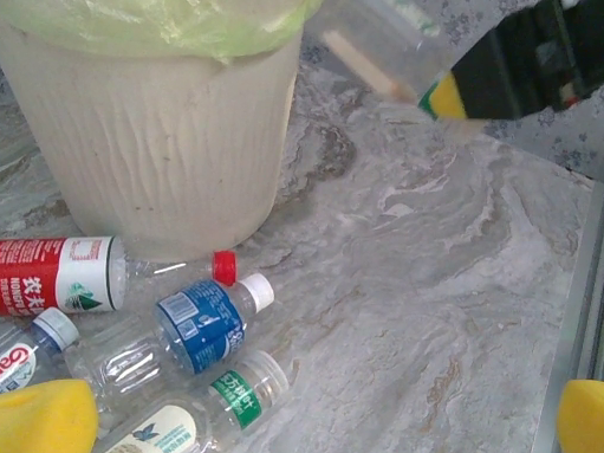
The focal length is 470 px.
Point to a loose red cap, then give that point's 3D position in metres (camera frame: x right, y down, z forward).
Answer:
(223,265), at (-0.067, 0.034, 0.405)

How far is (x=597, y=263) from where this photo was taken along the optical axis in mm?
516

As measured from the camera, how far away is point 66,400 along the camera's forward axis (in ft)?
0.281

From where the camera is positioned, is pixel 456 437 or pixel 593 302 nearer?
pixel 456 437

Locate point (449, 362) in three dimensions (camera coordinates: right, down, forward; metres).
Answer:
(0.133, 0.122, 0.409)

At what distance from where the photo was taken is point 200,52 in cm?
28.2

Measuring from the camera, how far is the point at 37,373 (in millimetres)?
332

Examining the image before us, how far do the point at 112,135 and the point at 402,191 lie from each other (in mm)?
346

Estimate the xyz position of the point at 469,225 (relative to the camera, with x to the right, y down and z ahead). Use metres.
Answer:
(0.196, -0.001, 0.534)

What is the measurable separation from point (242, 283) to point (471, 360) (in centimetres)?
21.6

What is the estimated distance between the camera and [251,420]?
1.070ft

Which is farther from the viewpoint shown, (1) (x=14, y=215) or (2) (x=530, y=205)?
(2) (x=530, y=205)

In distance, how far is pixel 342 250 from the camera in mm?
487

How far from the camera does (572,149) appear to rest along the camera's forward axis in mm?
686

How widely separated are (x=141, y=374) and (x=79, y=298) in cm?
7.7

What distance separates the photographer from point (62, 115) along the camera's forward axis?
328 millimetres

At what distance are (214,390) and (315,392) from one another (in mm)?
92

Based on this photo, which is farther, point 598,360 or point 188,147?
point 598,360
